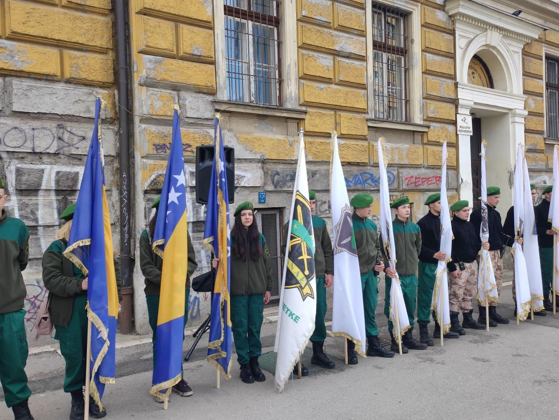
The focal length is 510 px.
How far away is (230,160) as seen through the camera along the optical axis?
607cm

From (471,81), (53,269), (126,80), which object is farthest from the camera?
(471,81)

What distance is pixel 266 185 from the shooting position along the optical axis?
799 centimetres

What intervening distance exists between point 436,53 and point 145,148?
682cm

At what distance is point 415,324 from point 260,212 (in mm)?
2890

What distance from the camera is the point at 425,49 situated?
10483mm

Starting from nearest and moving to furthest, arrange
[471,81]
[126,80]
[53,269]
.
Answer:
[53,269] < [126,80] < [471,81]

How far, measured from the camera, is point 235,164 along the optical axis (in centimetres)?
761

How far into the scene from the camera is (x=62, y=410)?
13.9ft

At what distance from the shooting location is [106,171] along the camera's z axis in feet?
21.8

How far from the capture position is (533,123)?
43.0ft

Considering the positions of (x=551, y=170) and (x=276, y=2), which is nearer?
(x=276, y=2)

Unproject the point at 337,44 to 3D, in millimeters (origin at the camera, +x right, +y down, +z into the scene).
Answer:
(1022, -2895, 8961)

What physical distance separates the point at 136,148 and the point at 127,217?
35.9 inches

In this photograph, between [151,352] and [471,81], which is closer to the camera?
[151,352]

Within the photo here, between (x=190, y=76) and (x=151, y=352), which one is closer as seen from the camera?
(x=151, y=352)

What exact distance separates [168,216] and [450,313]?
4.08 meters

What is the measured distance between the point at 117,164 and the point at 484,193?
5003 mm

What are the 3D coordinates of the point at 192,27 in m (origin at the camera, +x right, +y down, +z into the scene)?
(-1.23, -2.58, 7.26)

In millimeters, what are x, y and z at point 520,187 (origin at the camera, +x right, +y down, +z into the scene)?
(3521, -329, 7495)

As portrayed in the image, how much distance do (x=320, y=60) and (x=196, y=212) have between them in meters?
3.51

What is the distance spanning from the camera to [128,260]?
263 inches

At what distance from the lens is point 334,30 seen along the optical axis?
894 cm
